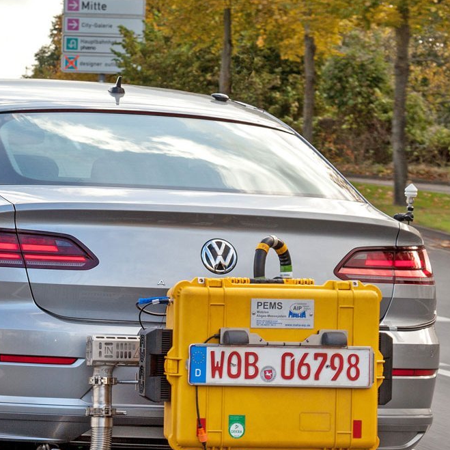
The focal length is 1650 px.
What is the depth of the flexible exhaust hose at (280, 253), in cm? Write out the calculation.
Opposite edges: (266, 236), (266, 278)
Physical size ≈ 14.1 cm
Size in the image = 278 - 236 = 42 px
Depth = focal length × physical size / size in the image = 1650 × 14.1 / 42 = 553.9 cm
